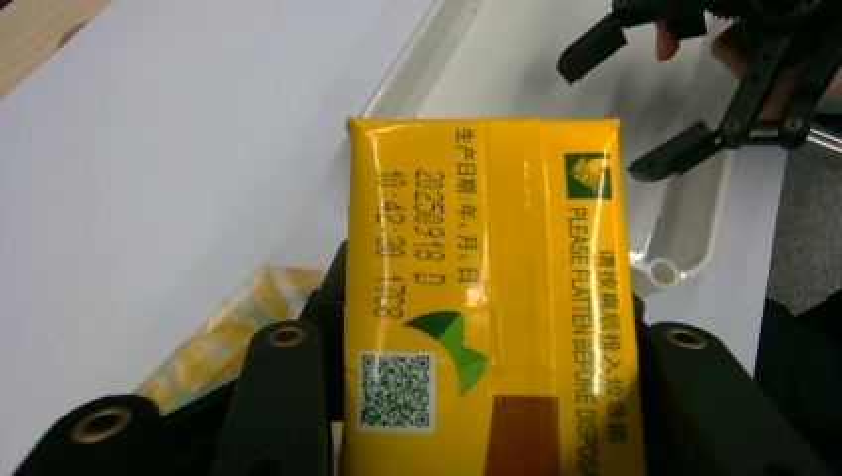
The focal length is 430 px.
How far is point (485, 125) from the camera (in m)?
0.07
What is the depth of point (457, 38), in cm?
33.3
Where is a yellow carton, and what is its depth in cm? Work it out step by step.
Location: (493, 391)
Endpoints: (346, 297), (630, 297)
Span in pixels = 630 − 346 = 284 px
True span ≈ 4.7 cm
Distance = focal length × true span ÷ span in pixels = 430 × 4.7 ÷ 284 = 7.1 cm
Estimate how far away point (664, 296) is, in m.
0.26
